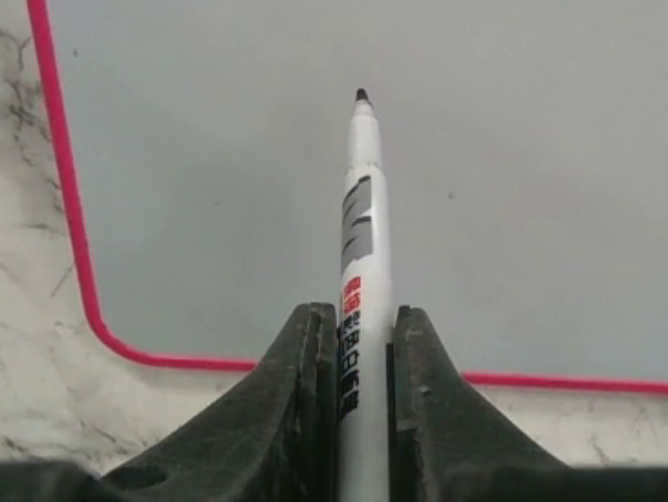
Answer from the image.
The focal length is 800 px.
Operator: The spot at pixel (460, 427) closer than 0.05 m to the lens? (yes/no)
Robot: No.
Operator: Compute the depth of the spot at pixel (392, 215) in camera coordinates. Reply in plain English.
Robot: I'd say 0.273 m.
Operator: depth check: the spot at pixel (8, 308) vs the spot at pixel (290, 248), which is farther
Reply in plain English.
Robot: The farther one is the spot at pixel (8, 308).
